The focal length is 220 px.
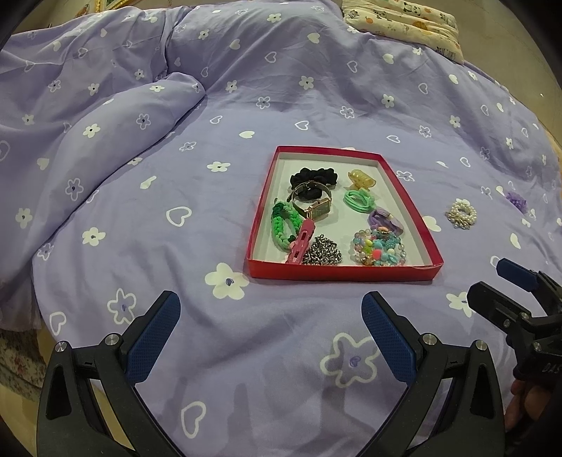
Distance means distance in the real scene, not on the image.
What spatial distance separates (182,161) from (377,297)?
43.5cm

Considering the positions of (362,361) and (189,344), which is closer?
(362,361)

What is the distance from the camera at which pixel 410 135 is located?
460 millimetres

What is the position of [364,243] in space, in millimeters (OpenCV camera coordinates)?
(109, 14, 235)

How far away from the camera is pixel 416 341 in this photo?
0.206 feet

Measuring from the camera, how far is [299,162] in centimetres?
40.0

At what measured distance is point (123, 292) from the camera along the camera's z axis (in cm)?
19.6

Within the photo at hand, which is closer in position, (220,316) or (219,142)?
(220,316)

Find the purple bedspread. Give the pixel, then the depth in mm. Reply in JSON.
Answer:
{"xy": [211, 316], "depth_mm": 171}

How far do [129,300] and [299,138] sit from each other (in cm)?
46.1

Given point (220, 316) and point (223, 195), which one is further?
point (223, 195)

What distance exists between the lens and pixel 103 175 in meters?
0.358

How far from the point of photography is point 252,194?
1.062 ft

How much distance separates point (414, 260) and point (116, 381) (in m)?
0.281

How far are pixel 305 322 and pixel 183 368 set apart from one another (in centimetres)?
11.0

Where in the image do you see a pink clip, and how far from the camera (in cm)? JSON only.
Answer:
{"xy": [301, 242], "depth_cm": 23.0}

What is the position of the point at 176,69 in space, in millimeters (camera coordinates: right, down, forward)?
(-349, -598, 577)

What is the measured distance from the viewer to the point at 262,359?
14.0 centimetres

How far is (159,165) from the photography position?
0.404 m
